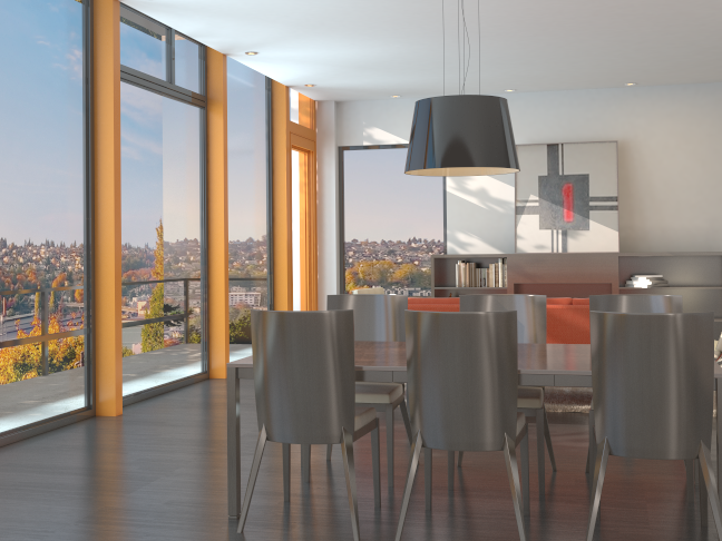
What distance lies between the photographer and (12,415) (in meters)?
6.42

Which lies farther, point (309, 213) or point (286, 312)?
point (309, 213)

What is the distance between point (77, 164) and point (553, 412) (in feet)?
13.0

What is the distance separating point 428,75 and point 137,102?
3814mm

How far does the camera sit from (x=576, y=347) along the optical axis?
201 inches

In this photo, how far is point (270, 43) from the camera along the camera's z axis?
29.7ft

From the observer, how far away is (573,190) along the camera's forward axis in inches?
465

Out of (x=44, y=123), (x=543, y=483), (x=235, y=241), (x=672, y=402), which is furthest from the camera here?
(x=235, y=241)

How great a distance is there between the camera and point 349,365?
429 cm

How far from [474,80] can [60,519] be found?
7.92m

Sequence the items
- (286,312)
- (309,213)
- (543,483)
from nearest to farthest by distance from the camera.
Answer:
(286,312) → (543,483) → (309,213)

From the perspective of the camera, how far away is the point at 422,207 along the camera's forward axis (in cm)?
1256

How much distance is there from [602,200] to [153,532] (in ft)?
27.9

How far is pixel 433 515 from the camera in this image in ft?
15.0

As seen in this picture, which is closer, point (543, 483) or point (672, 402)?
point (672, 402)

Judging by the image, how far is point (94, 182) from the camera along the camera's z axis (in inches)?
291

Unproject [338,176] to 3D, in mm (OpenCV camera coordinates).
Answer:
(-297, -1220, 12750)

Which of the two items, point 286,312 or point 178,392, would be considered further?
point 178,392

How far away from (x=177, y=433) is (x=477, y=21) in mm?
4226

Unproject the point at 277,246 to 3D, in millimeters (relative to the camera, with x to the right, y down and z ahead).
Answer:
(-964, -279, 11433)

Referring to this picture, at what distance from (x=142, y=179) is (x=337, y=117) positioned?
4.89 metres

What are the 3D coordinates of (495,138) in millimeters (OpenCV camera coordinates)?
(629, -619, 4628)

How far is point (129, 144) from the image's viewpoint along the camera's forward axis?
26.3 ft
